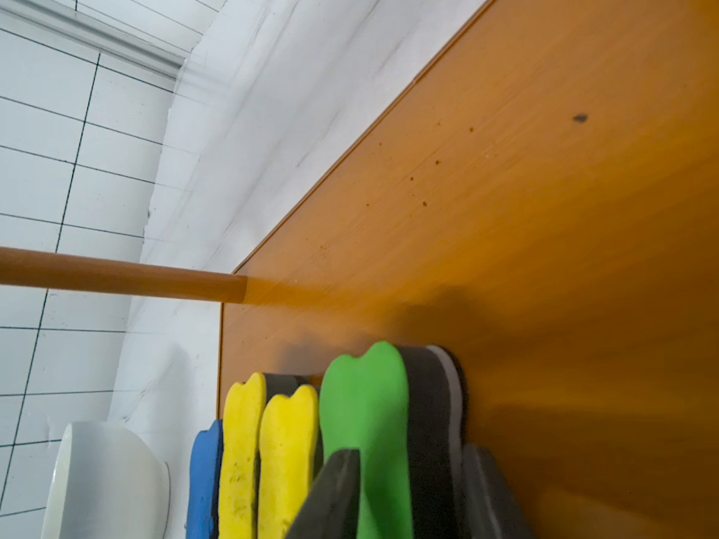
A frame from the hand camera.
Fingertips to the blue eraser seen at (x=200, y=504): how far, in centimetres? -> 12.7 centimetres.
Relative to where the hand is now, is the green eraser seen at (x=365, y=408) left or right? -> Left.
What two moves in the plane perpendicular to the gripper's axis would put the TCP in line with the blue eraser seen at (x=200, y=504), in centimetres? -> 8.7 centimetres left; 8.2 centimetres down.
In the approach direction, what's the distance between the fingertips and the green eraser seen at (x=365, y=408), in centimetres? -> 1.0 centimetres.
